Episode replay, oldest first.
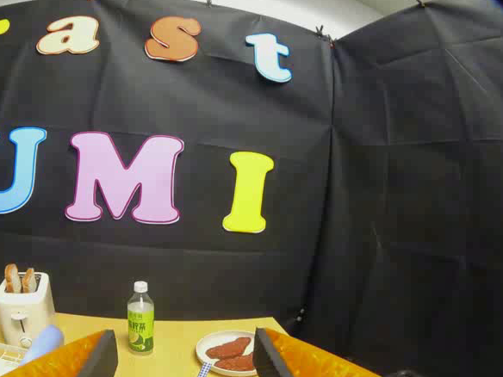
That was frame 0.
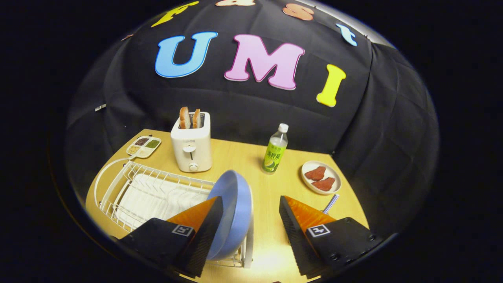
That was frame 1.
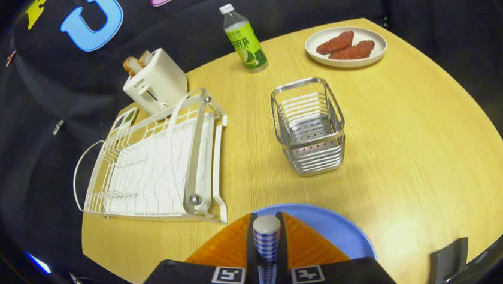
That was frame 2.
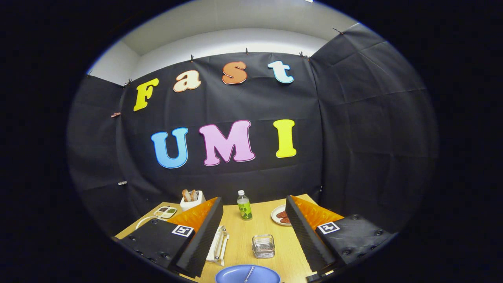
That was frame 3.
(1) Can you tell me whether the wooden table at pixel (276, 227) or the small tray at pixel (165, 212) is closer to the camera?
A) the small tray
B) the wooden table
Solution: B)
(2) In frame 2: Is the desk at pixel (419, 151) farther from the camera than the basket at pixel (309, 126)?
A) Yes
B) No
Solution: B)
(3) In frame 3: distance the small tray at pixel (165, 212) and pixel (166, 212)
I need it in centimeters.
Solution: 1.1 cm.
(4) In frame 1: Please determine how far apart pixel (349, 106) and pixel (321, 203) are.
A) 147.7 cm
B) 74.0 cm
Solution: B)
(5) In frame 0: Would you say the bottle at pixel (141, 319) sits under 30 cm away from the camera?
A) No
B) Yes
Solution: A)
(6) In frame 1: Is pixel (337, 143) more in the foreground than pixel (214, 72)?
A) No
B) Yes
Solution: A)
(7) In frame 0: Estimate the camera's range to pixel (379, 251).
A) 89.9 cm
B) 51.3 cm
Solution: A)
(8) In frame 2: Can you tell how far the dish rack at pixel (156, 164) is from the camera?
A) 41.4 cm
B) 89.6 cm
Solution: A)
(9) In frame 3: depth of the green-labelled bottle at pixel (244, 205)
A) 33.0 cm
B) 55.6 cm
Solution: B)
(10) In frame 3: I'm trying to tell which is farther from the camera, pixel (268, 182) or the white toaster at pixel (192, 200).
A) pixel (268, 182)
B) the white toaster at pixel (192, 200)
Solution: A)
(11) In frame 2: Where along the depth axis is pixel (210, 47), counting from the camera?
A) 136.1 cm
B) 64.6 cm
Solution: B)
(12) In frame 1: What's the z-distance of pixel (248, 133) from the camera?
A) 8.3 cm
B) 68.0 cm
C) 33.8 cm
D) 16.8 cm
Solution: B)
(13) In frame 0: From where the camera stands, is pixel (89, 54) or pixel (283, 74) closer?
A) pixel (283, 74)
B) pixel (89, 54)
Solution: B)
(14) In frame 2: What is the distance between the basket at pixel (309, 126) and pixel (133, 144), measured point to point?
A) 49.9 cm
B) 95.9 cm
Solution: A)
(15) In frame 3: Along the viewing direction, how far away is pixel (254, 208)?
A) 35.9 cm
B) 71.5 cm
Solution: B)
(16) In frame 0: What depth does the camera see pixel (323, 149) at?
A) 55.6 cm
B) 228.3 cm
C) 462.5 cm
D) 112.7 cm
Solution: D)
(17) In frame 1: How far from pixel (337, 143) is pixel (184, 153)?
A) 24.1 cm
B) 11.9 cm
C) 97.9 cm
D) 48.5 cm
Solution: C)
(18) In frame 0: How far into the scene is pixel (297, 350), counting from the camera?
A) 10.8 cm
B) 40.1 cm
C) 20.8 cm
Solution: A)
